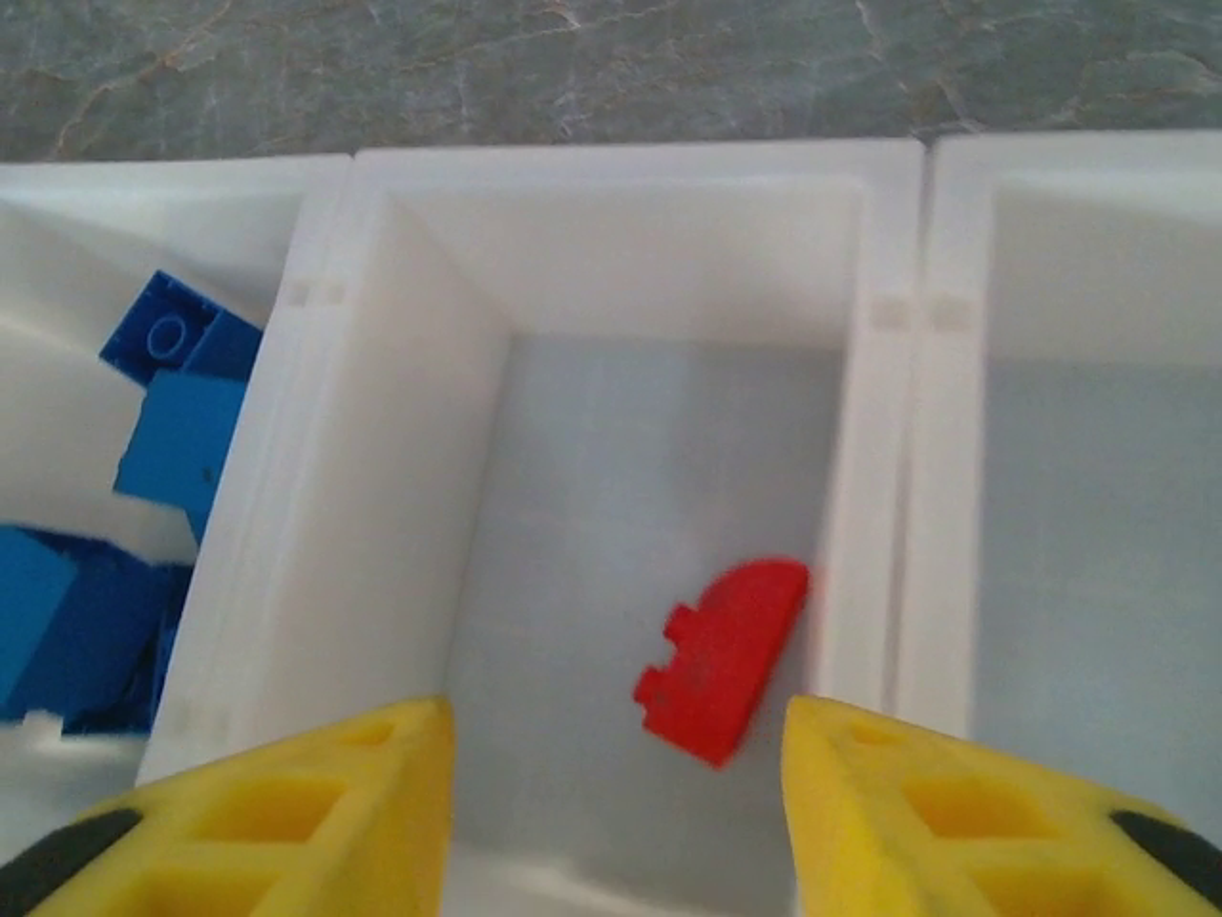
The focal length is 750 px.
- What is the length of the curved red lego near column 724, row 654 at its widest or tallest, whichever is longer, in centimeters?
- Around 4.5 cm
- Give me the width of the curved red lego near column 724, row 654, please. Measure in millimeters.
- Around 27 mm
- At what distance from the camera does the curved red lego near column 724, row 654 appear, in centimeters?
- Around 16.1 cm
